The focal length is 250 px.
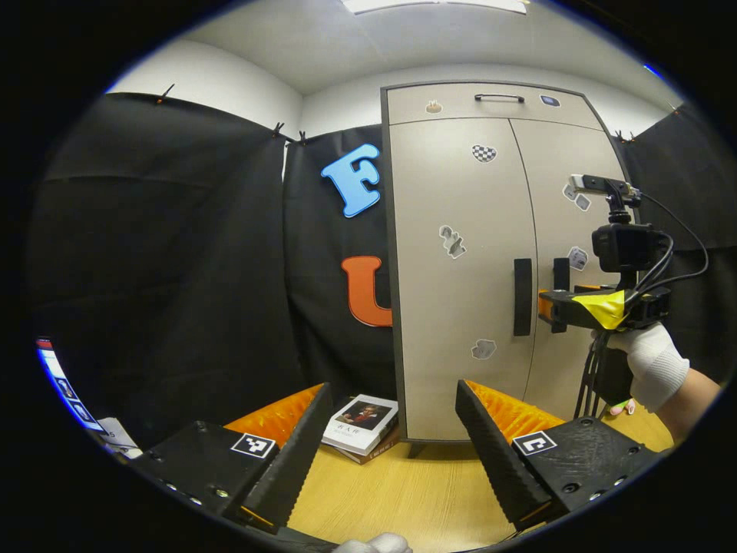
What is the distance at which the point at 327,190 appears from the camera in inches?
39.09

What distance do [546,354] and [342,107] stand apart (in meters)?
1.49

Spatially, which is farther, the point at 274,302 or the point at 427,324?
the point at 274,302

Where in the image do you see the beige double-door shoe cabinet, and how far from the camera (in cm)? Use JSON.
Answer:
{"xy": [462, 253], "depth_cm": 38.9}

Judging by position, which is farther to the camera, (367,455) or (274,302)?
(274,302)

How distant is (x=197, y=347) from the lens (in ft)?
1.92

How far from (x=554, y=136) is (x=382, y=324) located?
2.917 ft

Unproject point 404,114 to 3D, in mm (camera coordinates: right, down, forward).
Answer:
(61, -385, 404)

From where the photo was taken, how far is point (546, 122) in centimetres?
30.6

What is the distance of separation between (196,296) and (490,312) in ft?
2.53

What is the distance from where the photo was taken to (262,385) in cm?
76.8

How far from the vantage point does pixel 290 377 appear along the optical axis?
2.910ft

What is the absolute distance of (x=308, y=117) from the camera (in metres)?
1.09

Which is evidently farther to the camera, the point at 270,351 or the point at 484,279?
the point at 270,351

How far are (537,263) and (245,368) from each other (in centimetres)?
90.0

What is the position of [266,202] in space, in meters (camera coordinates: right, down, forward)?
(-0.403, -0.324, 0.863)

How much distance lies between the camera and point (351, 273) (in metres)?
0.96

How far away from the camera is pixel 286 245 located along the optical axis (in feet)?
3.23

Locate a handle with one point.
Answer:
[499,97]
